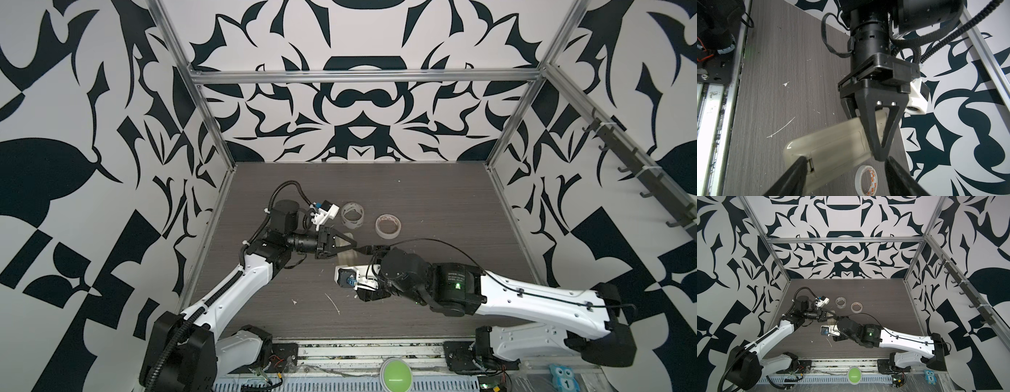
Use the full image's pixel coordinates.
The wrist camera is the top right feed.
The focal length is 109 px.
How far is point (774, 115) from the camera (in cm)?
29.3
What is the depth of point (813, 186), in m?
0.097
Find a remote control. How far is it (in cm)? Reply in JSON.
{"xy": [832, 145], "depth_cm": 11.0}
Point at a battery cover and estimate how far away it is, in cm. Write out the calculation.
Location: (840, 152)
Edge pixels: (818, 130), (835, 177)
Apparent size = √((835 − 818)² + (177 − 130)²) = 50 px
Actual size ≈ 4.7 cm
Depth = focal length × actual size ÷ apparent size = 109 × 4.7 ÷ 50 = 10.2 cm
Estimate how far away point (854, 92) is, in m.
0.131
